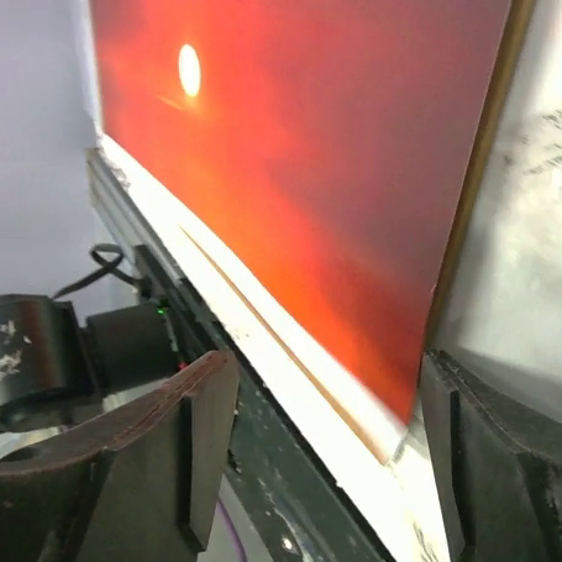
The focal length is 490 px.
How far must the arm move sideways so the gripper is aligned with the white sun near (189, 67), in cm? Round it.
left: 7 cm
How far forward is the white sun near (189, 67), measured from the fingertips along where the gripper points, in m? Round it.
0.17 m
